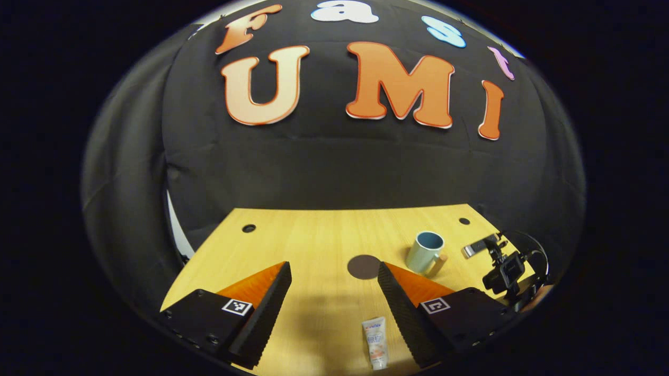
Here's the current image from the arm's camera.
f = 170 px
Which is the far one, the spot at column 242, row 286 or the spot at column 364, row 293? From the camera's viewpoint, the farther of the spot at column 242, row 286 and the spot at column 364, row 293 is the spot at column 364, row 293.
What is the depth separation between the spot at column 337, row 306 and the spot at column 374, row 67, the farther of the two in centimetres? Along the optical axis, the spot at column 374, row 67 lies beyond the spot at column 337, row 306 by 10.3 cm.
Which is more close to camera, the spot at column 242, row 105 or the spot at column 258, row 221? Checking the spot at column 242, row 105 against the spot at column 258, row 221, the one with less depth is the spot at column 242, row 105.
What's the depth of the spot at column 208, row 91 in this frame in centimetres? The spot at column 208, row 91 sits 35.8 cm from the camera.
